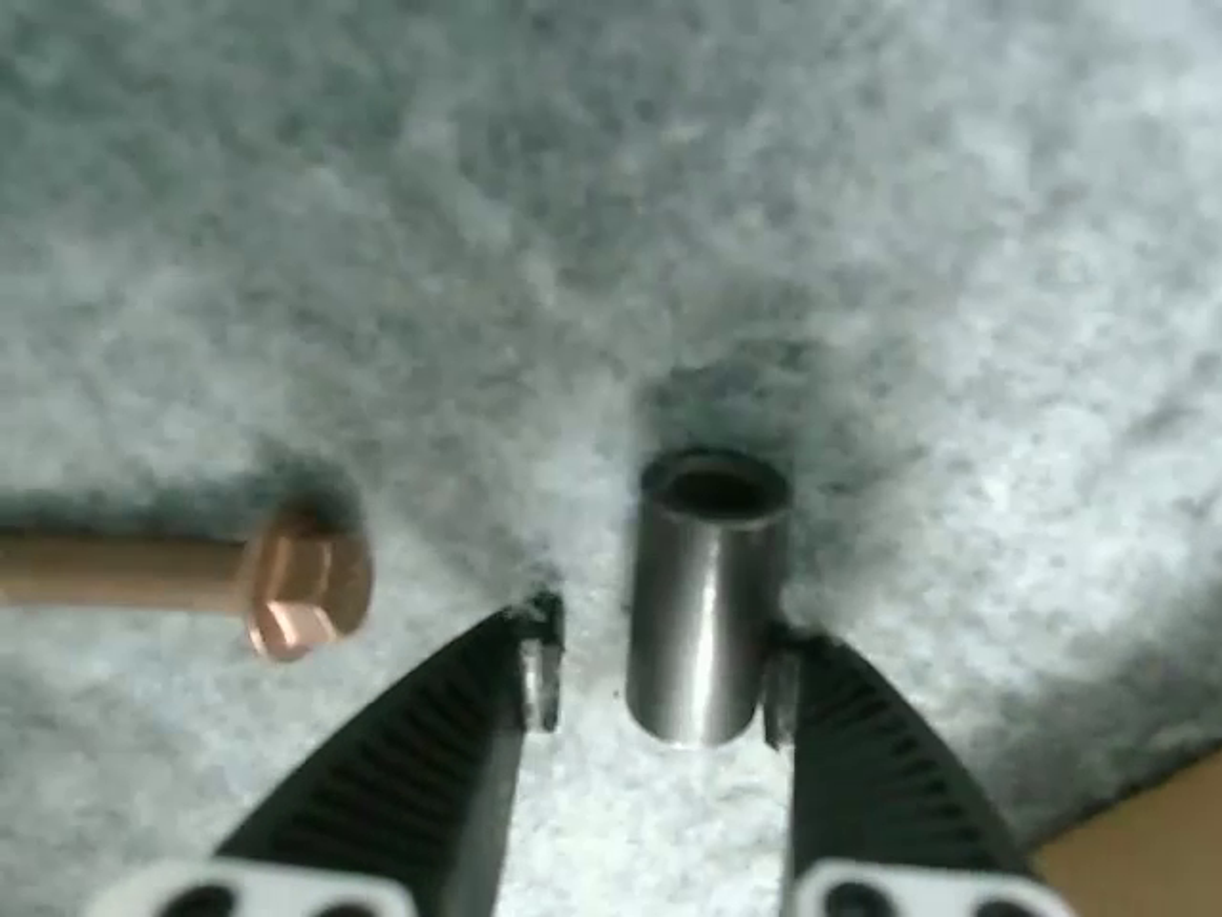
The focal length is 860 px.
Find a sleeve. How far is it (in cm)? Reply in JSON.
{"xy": [709, 597], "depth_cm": 9.4}
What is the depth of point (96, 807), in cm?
14.3
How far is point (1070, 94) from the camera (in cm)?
8.3
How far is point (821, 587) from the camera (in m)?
0.111
